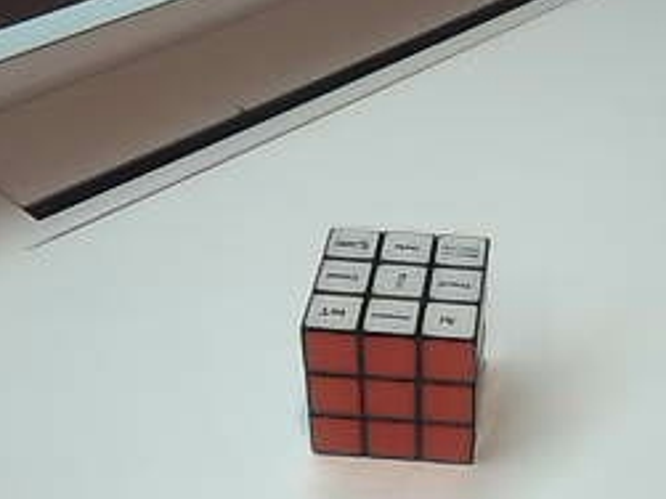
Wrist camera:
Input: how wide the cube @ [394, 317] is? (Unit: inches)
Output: approx. 2.3 inches
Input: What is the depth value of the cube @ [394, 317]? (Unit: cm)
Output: approx. 38.6 centimetres
